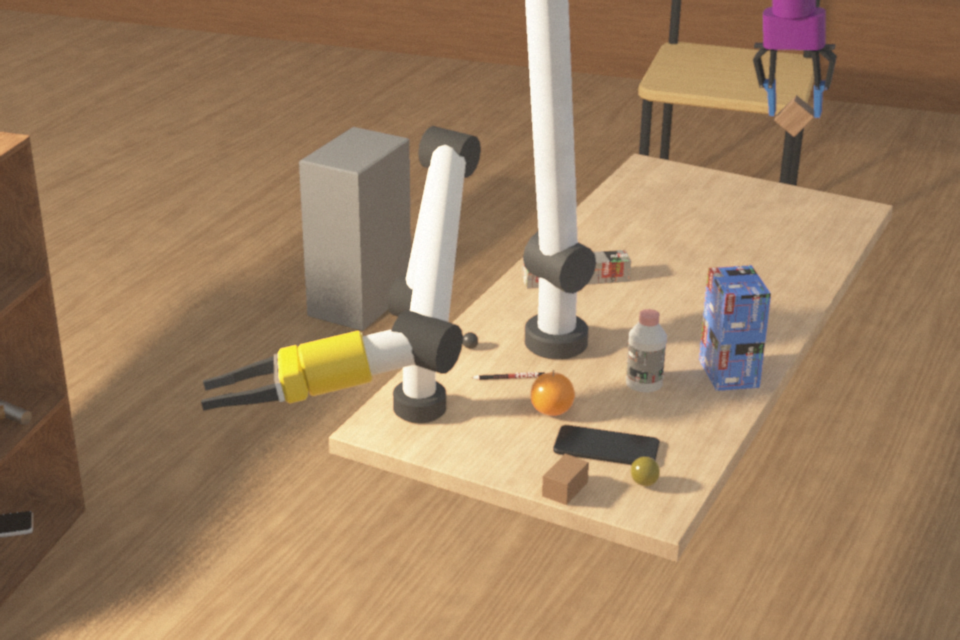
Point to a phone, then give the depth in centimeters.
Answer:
(604, 444), 207.1 centimeters

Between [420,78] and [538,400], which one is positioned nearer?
[538,400]

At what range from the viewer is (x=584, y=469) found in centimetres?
198.0

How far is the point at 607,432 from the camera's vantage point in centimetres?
209.7

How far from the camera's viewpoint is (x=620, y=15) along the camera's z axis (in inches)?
203.95

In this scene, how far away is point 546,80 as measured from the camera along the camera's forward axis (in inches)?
81.08

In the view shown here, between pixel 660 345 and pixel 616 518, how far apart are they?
0.336 meters

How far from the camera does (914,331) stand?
3713mm

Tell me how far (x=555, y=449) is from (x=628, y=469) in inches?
4.17

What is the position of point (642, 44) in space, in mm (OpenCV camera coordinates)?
(573, -972, 5208)

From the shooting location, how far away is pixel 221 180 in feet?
14.662

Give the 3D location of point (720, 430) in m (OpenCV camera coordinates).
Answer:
(0.345, 0.159, 2.120)

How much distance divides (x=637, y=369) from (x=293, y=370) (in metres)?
0.695

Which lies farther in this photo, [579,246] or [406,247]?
[406,247]

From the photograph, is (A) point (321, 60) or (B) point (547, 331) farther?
(A) point (321, 60)

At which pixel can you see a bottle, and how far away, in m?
(646, 353), 2.174 m

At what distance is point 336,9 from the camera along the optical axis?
17.970ft

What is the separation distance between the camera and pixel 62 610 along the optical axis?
276.1cm

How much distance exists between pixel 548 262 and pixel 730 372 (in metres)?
0.317
